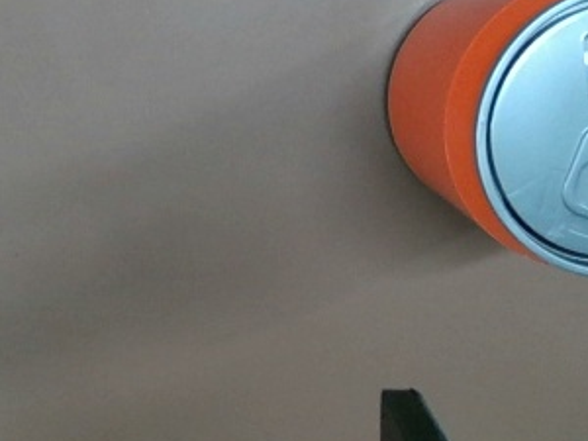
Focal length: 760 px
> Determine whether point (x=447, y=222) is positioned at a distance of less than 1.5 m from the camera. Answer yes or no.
yes
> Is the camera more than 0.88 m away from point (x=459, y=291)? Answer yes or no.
no
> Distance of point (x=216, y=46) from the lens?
~0.603 m
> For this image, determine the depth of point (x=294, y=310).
~0.668 m
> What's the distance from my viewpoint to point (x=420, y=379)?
~0.692 m
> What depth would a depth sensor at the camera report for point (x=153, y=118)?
~0.615 m
